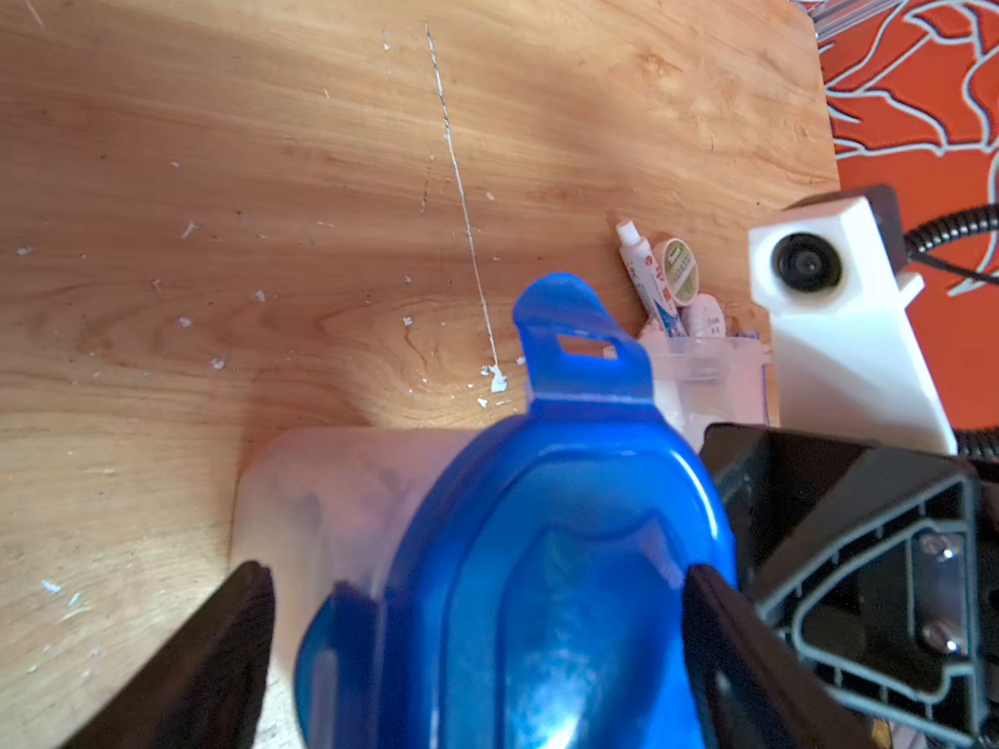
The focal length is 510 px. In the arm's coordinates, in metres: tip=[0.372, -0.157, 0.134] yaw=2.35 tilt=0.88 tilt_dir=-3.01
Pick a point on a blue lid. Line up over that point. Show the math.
Blue lid: pixel (508, 662)
Going straight down, the gripper lands at: (483, 590)
Gap right in the image ≈ -0.005 m (measured parallel to the ground, though from here the point appears right of the landing spot)
Gap up in the image ≈ -0.005 m
Image right, in the arm's axes = (cos(yaw), sin(yaw)) = (cos(2.35), sin(2.35)) = (-0.703, 0.711)
Image up, in the arm's axes = (-sin(yaw), cos(yaw)) = (-0.711, -0.703)
Move = gap right · image right + gap up · image up = -0.005 · (-0.703, 0.711) + (-0.005) · (-0.711, -0.703) = (0.007, 0.000) m
Goal = tip + move = (0.372, -0.157) + (0.007, 0.000) = (0.379, -0.157) m
Distance to move = √(0.007² + 0.000²) = 0.007 m
Lined up already (within 0.02 m)? 0.007 < 0.02, so yes
